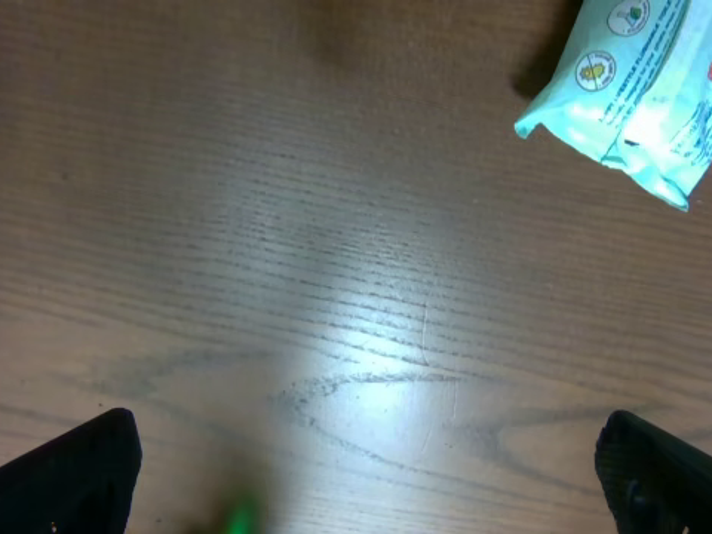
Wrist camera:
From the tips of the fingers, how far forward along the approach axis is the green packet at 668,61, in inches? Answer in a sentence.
The axial distance from the jaws to the green packet at 668,61 is 4.2in.
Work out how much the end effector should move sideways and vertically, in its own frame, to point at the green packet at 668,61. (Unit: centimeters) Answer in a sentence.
To center the green packet at 668,61 on the tool axis, the gripper moves 10.4cm right and 6.4cm up.
